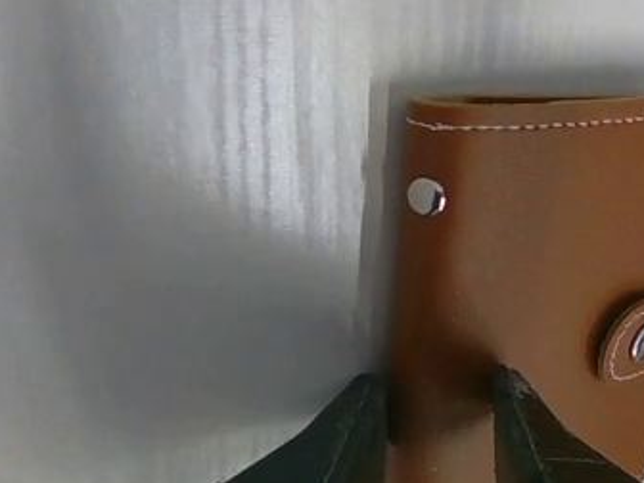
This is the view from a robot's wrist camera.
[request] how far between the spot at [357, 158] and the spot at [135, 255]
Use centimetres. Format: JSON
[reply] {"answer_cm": 3.9}
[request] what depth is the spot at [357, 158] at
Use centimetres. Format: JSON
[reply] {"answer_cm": 12.9}
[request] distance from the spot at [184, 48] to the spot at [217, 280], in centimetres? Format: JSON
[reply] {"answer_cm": 3.6}
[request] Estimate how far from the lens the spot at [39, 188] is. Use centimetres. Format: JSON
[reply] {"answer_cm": 10.6}
